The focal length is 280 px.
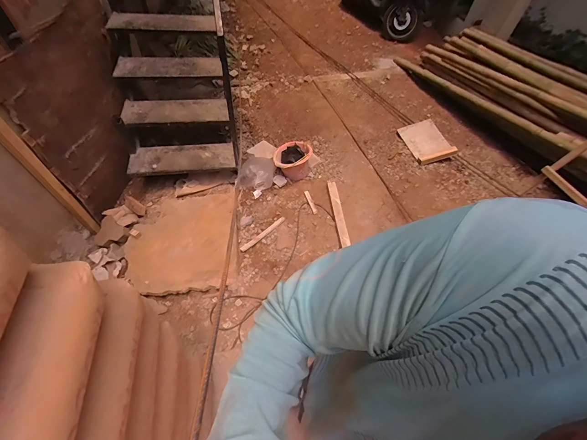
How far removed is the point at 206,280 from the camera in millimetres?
1507

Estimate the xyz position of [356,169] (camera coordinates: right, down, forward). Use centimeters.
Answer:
(45.8, -36.8, 205.3)

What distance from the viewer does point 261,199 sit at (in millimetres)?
1945

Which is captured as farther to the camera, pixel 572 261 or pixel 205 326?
pixel 205 326

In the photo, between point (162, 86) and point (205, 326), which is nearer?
point (205, 326)

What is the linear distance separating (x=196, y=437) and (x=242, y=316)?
1.257 metres

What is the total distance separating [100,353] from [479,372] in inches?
24.91

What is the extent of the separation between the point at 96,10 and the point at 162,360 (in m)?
2.090

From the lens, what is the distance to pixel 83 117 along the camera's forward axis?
1.607 metres

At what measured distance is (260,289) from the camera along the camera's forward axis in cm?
158.4

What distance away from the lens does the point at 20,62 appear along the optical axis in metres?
1.246

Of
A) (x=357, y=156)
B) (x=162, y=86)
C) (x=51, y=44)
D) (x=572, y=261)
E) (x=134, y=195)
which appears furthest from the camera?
(x=162, y=86)

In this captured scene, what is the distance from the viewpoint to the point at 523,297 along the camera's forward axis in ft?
0.532

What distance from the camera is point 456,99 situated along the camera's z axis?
2.099 meters

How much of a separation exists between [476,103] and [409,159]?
55.6cm

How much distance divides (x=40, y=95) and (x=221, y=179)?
0.963 meters

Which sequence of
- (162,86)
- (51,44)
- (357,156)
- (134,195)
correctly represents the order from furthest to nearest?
(162,86)
(357,156)
(134,195)
(51,44)

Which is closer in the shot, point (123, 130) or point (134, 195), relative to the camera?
point (123, 130)

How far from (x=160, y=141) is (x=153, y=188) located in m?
0.484

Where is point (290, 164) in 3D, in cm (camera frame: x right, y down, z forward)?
(-2.0, -38.6, 194.3)

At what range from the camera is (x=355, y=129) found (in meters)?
2.357

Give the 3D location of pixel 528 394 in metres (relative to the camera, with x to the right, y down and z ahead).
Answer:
(0.128, 0.095, 0.153)

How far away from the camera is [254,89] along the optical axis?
253.2 cm
